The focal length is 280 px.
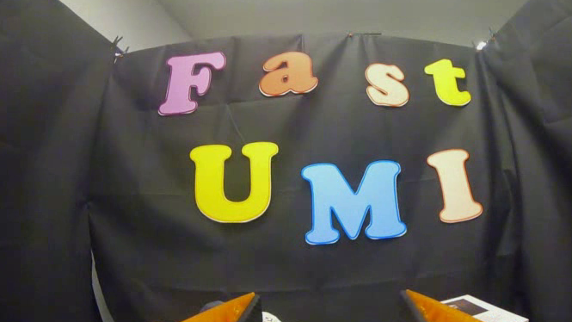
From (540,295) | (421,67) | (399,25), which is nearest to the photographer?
(540,295)

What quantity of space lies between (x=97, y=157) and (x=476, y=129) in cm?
156.4

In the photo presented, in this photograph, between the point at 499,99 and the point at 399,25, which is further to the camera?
the point at 399,25

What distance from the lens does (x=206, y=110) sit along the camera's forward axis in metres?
1.10

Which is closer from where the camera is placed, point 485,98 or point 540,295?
point 540,295

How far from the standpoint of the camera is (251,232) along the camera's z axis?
3.085 ft

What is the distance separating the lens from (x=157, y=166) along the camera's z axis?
103.4cm

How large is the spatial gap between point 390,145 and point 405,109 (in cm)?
18.8

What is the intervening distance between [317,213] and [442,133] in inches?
23.48

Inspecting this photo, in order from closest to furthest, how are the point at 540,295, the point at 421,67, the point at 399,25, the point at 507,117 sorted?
the point at 540,295, the point at 507,117, the point at 421,67, the point at 399,25

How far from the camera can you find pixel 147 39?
185.6 centimetres

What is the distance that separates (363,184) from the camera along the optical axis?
94.1 centimetres

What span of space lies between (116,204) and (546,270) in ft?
5.22

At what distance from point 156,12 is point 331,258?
8.428ft

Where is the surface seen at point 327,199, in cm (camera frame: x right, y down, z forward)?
(13.8, 14.8, 93.9)

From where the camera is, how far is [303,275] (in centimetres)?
87.6

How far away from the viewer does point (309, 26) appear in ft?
7.61

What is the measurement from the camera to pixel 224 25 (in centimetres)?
240.8

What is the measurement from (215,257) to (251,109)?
644mm

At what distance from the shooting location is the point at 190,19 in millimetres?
2337

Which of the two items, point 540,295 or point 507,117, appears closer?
point 540,295

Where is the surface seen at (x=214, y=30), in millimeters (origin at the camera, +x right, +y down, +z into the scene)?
(-754, -1484, 2477)

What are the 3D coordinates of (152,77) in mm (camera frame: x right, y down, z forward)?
(-622, -446, 1146)
